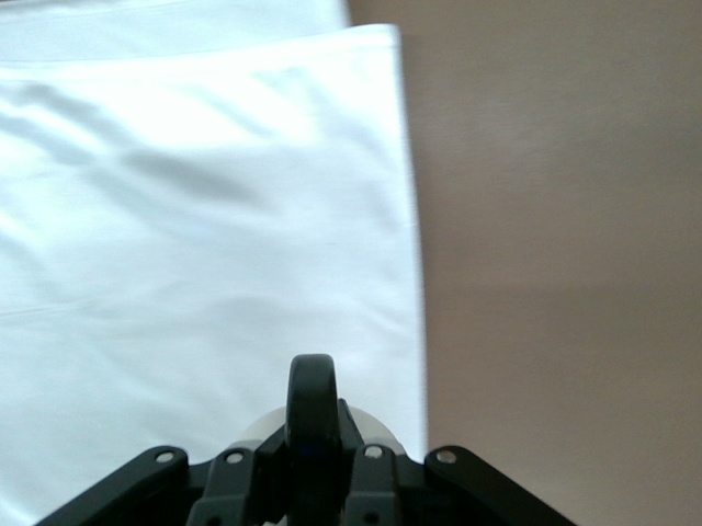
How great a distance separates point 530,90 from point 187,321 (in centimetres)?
23.3

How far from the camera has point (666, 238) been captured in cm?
23.3

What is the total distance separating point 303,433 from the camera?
4.36 inches

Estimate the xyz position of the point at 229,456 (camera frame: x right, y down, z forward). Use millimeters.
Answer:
(-32, 49, 108)

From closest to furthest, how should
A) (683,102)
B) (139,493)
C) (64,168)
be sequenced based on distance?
(139,493), (683,102), (64,168)

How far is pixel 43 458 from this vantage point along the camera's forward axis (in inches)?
11.34

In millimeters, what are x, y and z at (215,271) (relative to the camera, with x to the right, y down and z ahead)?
(-81, 4, 248)

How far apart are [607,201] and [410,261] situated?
111 millimetres

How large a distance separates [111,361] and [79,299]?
0.043 meters

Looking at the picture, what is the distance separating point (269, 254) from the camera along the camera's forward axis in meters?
0.244

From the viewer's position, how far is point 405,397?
265 mm

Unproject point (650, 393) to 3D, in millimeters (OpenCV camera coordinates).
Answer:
(182, 79, 257)

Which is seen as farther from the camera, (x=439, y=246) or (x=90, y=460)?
(x=90, y=460)

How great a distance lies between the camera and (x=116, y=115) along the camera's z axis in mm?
227

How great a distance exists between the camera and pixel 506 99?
0.219 metres

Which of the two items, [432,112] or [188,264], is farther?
[188,264]

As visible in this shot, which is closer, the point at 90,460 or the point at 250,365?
the point at 250,365

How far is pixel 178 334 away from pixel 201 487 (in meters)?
0.173

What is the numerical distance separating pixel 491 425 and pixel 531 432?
0.025 m

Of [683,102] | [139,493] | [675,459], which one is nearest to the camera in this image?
[139,493]

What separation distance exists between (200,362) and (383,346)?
114mm

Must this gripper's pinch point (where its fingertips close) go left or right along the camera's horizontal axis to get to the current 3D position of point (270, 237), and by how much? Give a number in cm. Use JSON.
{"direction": "left", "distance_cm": 3.6}

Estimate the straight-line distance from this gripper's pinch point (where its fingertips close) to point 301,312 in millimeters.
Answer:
96

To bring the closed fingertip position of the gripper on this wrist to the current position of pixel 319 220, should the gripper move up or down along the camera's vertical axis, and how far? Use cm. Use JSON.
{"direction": "up", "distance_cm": 8.4}

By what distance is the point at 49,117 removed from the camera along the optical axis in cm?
22.9

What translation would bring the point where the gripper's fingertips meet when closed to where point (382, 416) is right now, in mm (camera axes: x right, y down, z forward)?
(29, 37, 104)

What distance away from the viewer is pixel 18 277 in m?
0.255
